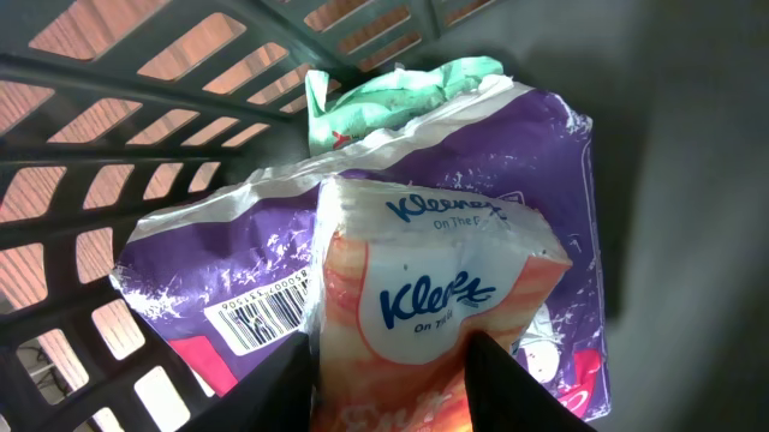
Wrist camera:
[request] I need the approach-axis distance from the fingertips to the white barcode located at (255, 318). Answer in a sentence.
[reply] Counting only the direction the gripper points, the white barcode located at (255, 318) is ahead of the jaw tips by 1.0 centimetres.
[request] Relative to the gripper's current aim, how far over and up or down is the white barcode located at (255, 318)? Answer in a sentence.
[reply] Centering the claw on the white barcode located at (255, 318) means moving it 3.4 centimetres left and 0.2 centimetres up.
